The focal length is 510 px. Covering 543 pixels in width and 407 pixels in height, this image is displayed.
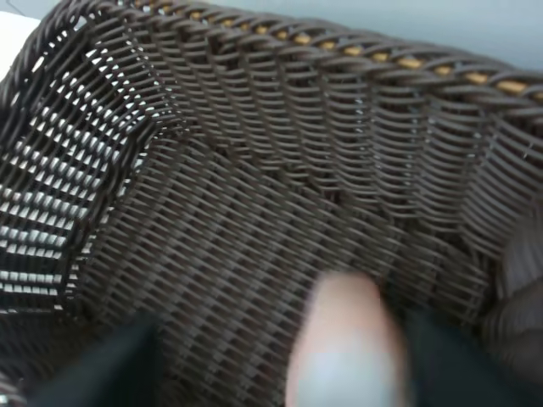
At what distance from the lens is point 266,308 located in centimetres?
26.2

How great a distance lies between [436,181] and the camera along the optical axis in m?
0.213

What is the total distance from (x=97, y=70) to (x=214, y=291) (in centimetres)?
14.0

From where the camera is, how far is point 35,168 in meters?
0.288

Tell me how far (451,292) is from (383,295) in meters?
0.031

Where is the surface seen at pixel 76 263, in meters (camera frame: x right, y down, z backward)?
(-0.119, 0.034, -0.315)

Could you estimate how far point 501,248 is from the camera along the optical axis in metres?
0.222

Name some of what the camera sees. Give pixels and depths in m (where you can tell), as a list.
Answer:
- basket floor [254, 212]: 0.284 m
- pink bottle [348, 347]

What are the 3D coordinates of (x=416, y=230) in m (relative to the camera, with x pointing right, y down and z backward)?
(0.071, 0.011, -0.250)

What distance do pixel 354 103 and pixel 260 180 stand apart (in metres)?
0.098

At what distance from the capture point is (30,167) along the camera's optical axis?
0.286 metres

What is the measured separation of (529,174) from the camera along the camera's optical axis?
17.4 centimetres

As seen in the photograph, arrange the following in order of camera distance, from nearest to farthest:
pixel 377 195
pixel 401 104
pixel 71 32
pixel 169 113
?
pixel 401 104 → pixel 377 195 → pixel 71 32 → pixel 169 113

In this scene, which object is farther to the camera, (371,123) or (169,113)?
(169,113)

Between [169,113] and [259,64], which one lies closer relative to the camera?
[259,64]

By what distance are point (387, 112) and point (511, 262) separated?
0.083 metres

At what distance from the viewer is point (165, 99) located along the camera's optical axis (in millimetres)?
303

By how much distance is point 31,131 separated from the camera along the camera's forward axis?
0.920 ft
